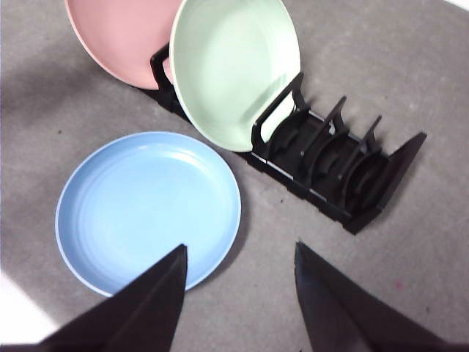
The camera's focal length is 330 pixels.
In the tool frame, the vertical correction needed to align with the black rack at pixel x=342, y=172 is 5.0 cm down.
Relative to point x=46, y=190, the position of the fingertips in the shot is lower.
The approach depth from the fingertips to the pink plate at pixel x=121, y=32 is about 36.4 cm.
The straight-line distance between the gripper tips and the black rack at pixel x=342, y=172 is 24.6 cm.
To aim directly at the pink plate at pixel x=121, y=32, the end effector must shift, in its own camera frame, up.
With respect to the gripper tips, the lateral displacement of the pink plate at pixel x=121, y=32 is 15.4 cm left.
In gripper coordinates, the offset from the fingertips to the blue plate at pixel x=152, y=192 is 10.7 cm left, 9.1 cm down and 25.9 cm forward.
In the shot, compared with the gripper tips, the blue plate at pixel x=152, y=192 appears higher.
